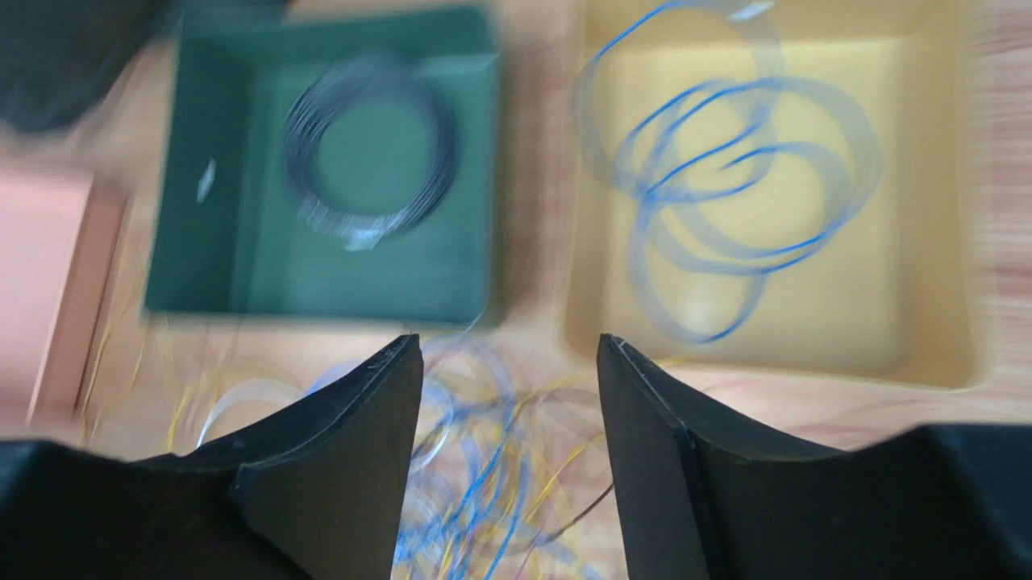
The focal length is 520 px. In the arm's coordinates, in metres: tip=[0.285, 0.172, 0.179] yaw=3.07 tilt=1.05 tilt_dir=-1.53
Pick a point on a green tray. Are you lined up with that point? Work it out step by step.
Green tray: at (218, 242)
Going straight down, the gripper lands at: (564, 360)
Offset right in the image ≈ -0.221 m
Offset up in the image ≈ 0.078 m
Image right, in the arm's axes = (cos(yaw), sin(yaw)) = (cos(3.07), sin(3.07)) = (-0.997, 0.072)
Image up, in the arm's axes = (-sin(yaw), cos(yaw)) = (-0.072, -0.997)
Move = offset right * image right + offset up * image up = -0.221 * (-0.997, 0.072) + 0.078 * (-0.072, -0.997) = (0.215, -0.094) m
New position = tip + move = (0.285, 0.172) + (0.215, -0.094) = (0.500, 0.078) m
Length of the move = sqrt(0.215^2 + (-0.094)^2) = 0.235 m
Lined up (within 0.02 m)? 0.235 >= 0.02, so no
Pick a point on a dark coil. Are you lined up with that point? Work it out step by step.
Dark coil: at (369, 151)
Going straight down, the gripper lands at: (564, 360)
Offset right in the image ≈ -0.126 m
Offset up in the image ≈ 0.139 m
Image right, in the arm's axes = (cos(yaw), sin(yaw)) = (cos(3.07), sin(3.07)) = (-0.997, 0.072)
Image up, in the arm's axes = (-sin(yaw), cos(yaw)) = (-0.072, -0.997)
Move = offset right * image right + offset up * image up = -0.126 * (-0.997, 0.072) + 0.139 * (-0.072, -0.997) = (0.116, -0.148) m
New position = tip + move = (0.285, 0.172) + (0.116, -0.148) = (0.401, 0.024) m
Length of the move = sqrt(0.116^2 + (-0.148)^2) = 0.188 m
Lined up (within 0.02 m)? 0.188 >= 0.02, so no
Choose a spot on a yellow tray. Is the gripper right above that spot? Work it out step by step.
Yellow tray: at (909, 290)
Going straight down, the gripper lands at: (564, 360)
Offset right in the image ≈ 0.180 m
Offset up in the image ≈ 0.033 m
Image right, in the arm's axes = (cos(yaw), sin(yaw)) = (cos(3.07), sin(3.07)) = (-0.997, 0.072)
Image up, in the arm's axes = (-sin(yaw), cos(yaw)) = (-0.072, -0.997)
Move = offset right * image right + offset up * image up = 0.180 * (-0.997, 0.072) + 0.033 * (-0.072, -0.997) = (-0.182, -0.020) m
New position = tip + move = (0.285, 0.172) + (-0.182, -0.020) = (0.103, 0.152) m
Length of the move = sqrt((-0.182)^2 + (-0.020)^2) = 0.183 m
Lined up (within 0.02 m)? 0.183 >= 0.02, so no
